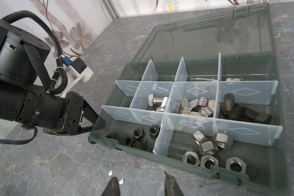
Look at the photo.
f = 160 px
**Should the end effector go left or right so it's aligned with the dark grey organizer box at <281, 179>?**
right

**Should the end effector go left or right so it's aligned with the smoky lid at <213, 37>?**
right

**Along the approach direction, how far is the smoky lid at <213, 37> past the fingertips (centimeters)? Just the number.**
34.7

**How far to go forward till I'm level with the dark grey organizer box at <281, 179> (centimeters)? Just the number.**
5.8

